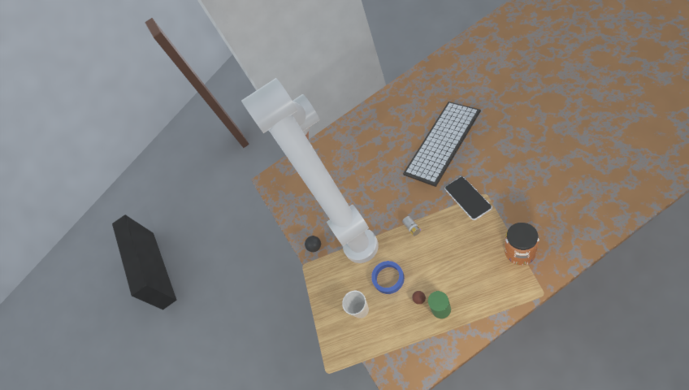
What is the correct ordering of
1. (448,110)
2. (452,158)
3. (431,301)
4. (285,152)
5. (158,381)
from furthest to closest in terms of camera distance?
1. (158,381)
2. (448,110)
3. (452,158)
4. (431,301)
5. (285,152)

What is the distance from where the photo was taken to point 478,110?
1.539 metres

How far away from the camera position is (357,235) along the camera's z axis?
1.259 meters

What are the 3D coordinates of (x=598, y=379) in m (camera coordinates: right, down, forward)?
(1.029, 0.746, 1.691)

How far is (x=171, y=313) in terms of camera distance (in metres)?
2.459

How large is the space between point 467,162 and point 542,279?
464 millimetres

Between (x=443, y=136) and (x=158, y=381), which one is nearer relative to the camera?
(x=443, y=136)

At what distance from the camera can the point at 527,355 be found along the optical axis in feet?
5.930

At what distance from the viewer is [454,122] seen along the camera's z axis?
1540 millimetres

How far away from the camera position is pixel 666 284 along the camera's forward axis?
70.47 inches

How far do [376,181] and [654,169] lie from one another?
85.9cm

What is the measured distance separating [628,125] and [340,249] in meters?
1.021

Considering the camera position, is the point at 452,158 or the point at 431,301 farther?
the point at 452,158

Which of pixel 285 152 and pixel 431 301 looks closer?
pixel 285 152

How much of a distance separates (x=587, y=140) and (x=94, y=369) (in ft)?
9.015

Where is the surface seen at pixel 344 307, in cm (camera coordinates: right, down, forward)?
(0.1, 33.5, 124.2)

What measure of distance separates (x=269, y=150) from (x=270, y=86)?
6.556 feet

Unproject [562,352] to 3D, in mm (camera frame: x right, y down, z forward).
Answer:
(928, 669, 1775)

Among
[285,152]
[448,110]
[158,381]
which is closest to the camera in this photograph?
[285,152]

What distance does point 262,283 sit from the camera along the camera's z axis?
2.377 m

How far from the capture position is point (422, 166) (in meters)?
1.480

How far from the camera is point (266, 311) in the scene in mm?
2281

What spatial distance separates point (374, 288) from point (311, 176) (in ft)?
1.482
